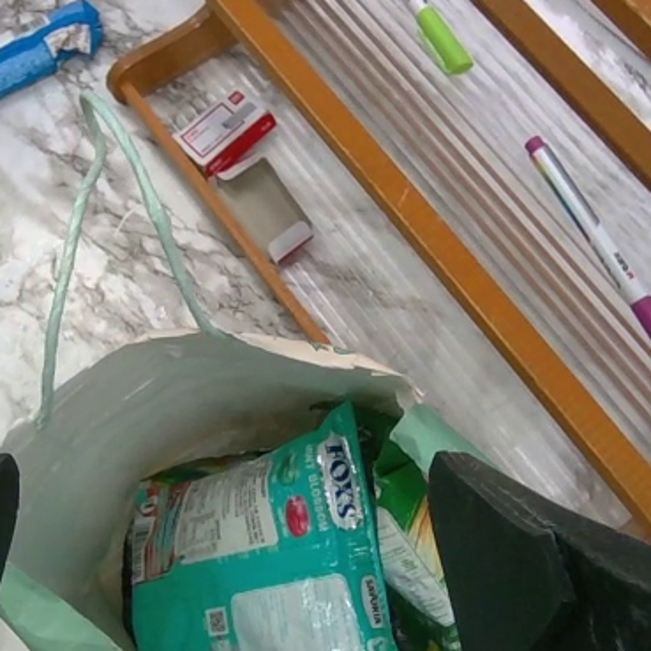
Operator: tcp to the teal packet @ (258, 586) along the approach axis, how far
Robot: 4.6 cm
